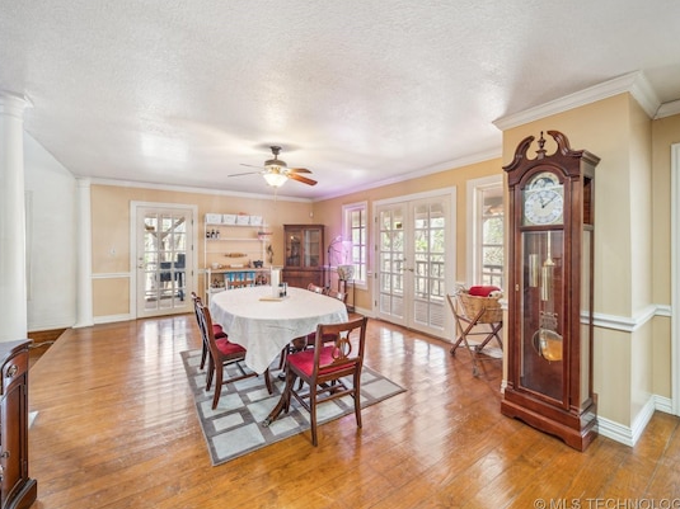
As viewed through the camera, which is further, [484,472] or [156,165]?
[156,165]

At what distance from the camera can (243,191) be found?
646 cm

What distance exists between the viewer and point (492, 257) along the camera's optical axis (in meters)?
3.78

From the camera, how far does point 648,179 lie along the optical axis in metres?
2.26

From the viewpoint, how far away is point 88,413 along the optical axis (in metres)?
2.61

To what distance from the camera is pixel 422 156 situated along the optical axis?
385 centimetres

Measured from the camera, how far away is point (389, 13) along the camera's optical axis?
1433mm

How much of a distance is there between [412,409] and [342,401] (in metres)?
0.59

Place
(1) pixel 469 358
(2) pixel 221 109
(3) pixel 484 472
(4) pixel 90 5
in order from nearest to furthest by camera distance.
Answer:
(4) pixel 90 5
(3) pixel 484 472
(2) pixel 221 109
(1) pixel 469 358

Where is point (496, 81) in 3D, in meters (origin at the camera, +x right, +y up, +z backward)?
(1.06, 1.17, -2.01)

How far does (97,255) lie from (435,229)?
5540 mm

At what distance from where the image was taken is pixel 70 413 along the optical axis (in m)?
2.62

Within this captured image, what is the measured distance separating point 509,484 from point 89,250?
6.29 metres

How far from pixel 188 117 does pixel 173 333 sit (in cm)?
335

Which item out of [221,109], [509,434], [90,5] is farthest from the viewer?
[221,109]

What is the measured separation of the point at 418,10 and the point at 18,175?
288 centimetres

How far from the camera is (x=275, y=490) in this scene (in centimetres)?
176

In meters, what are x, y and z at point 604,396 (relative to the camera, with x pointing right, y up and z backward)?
(1.87, -1.00, -2.10)

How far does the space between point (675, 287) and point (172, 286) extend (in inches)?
269

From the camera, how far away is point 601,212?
6.86 ft

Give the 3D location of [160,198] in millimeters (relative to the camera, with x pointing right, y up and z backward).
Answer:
(-3223, 1026, -5881)

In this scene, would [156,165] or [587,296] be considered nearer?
[587,296]

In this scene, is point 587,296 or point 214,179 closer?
point 587,296
